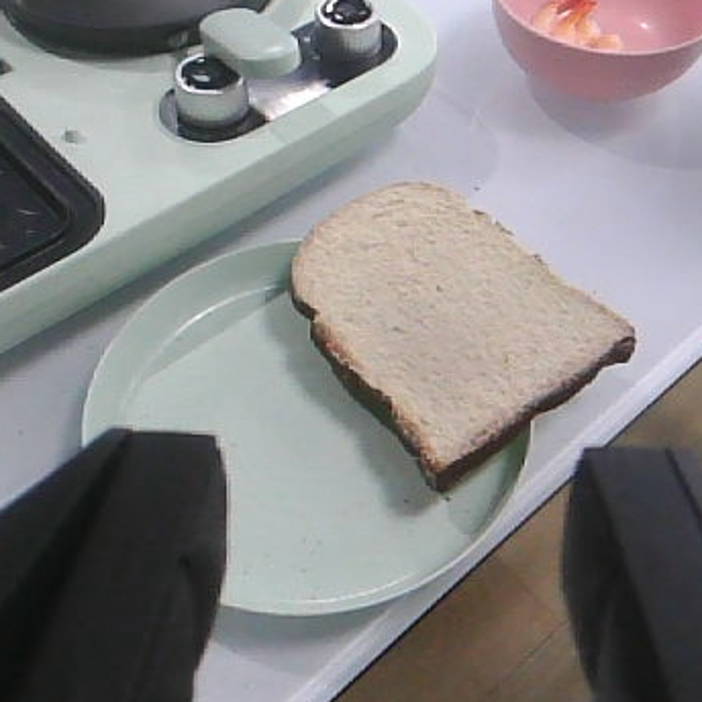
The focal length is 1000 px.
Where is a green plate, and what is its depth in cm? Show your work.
Location: (337, 527)
Endpoints: (130, 318), (441, 572)
Apparent size = sqrt((441 - 130)**2 + (572 - 318)**2) = 402 px
Real size ~ 17.6 cm
Depth = focal length * real size / apparent size = 1000 * 17.6 / 402 = 43.8 cm
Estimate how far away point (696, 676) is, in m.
0.078
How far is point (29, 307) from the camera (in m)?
0.414
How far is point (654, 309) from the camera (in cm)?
48.9
